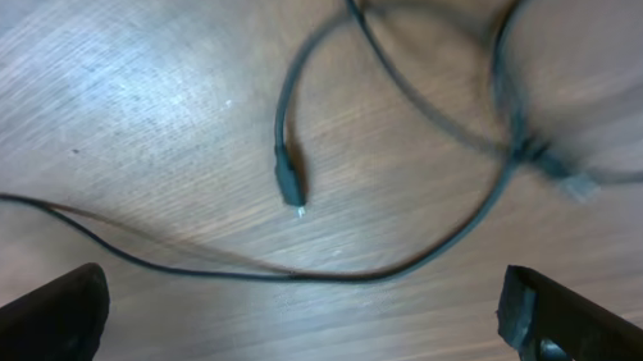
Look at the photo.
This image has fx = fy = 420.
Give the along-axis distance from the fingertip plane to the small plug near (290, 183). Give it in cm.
11.3 cm.
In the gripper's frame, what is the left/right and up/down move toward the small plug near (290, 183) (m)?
Shift 0.011 m left and 0.042 m down.
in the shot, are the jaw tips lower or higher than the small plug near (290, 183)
The jaw tips are lower in the shot.
